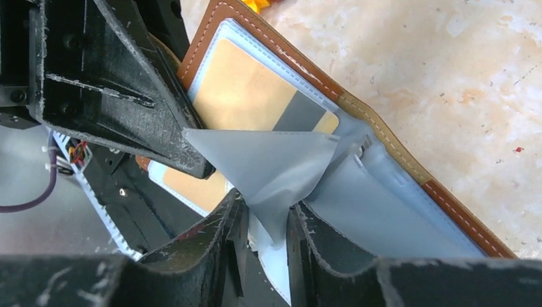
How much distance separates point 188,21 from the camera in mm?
364

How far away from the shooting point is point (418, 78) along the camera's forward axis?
0.249 metres

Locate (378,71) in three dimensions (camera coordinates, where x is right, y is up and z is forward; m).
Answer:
(0.089, 0.068, 0.263)

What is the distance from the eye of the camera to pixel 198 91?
0.134 m

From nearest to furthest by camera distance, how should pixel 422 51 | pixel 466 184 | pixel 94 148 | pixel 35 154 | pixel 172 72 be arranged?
pixel 172 72
pixel 466 184
pixel 422 51
pixel 94 148
pixel 35 154

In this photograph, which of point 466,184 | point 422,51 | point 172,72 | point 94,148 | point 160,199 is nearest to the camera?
point 172,72

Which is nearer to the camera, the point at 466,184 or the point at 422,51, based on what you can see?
the point at 466,184

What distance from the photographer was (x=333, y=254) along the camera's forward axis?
7.5 centimetres

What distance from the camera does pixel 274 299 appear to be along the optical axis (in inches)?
11.18

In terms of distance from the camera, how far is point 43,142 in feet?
1.525

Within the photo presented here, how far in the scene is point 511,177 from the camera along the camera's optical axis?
216mm

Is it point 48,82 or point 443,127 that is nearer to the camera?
point 48,82

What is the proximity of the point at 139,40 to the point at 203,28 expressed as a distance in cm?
2.8

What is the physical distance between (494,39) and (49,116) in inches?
11.09

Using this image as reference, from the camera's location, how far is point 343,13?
28.1 centimetres

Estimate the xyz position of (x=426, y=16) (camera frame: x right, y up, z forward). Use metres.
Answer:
(0.123, 0.108, 0.250)

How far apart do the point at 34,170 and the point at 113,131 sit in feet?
1.373

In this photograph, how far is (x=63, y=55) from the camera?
139 mm

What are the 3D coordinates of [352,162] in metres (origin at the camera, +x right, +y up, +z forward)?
(0.031, -0.003, 0.124)

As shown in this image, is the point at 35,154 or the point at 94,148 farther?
the point at 35,154

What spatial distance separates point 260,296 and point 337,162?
20.9 cm

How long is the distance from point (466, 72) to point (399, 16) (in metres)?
0.071

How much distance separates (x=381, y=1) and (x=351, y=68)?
2.40 inches
